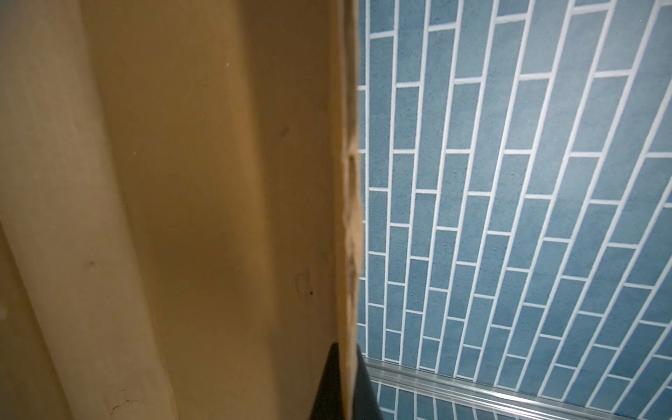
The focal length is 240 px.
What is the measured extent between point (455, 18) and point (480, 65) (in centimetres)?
6.7

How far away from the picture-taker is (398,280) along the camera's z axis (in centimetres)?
49.3

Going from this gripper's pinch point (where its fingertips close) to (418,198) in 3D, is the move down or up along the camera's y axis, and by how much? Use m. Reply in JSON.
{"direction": "up", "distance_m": 0.086}

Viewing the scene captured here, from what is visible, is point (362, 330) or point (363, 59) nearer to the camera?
point (363, 59)

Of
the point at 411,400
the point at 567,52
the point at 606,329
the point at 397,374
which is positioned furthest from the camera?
the point at 397,374

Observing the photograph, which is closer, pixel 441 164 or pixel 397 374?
pixel 441 164

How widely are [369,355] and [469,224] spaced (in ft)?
1.294

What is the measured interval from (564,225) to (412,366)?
42.2cm

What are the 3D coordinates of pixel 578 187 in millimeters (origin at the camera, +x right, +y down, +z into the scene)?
(347, -45, 348)

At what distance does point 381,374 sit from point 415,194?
42.7cm

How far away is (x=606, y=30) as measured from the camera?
0.284 m

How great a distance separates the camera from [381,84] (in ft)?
1.217

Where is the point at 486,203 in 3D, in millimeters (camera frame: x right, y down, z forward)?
(238, -25, 392)

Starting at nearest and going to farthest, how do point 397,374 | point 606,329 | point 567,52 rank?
1. point 567,52
2. point 606,329
3. point 397,374

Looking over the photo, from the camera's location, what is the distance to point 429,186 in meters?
0.407

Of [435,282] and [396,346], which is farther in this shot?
[396,346]

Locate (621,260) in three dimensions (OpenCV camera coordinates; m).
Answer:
(0.434, 0.057, 0.367)

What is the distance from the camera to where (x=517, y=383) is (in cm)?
50.8

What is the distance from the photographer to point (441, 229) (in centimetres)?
42.8

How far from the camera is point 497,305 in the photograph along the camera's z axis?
454mm

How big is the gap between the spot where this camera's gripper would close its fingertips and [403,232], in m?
0.377

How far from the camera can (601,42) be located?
11.36 inches

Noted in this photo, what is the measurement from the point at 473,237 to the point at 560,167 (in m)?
0.151

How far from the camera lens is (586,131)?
12.70 inches

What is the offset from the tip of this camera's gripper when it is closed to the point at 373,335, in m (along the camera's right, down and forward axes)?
(0.075, 0.208, 0.474)

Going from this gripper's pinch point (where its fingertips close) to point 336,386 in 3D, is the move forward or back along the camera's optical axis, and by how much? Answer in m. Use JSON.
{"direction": "back", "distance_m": 0.024}

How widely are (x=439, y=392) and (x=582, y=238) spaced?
16.30 inches
